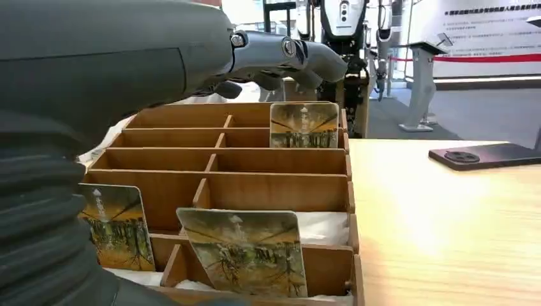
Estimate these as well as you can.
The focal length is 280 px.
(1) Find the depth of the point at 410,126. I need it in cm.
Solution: I'd estimate 309.7 cm.
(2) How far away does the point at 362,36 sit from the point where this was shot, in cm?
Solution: Its depth is about 188.9 cm.
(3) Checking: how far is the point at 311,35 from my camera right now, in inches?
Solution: Close to 76.0 in.
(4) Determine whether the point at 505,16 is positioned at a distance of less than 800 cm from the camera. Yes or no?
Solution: yes
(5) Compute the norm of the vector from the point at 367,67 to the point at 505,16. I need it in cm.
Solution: I get 489.4 cm.
